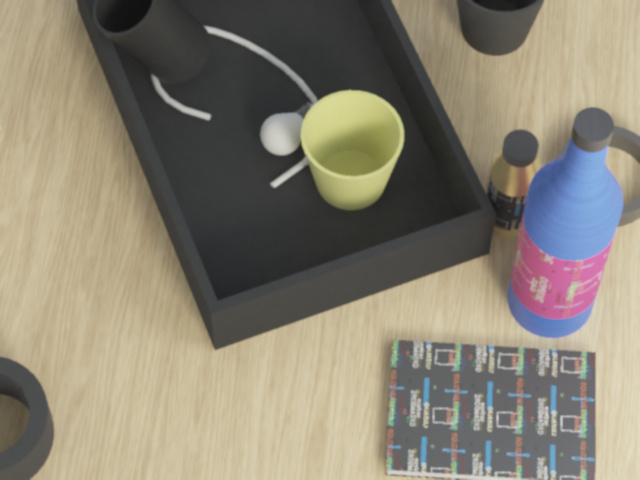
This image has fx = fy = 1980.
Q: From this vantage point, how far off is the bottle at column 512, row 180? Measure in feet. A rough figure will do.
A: 6 ft.
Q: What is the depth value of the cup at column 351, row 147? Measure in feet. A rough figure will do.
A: Close to 6 ft.
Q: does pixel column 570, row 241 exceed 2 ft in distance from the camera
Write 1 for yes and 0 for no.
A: 1
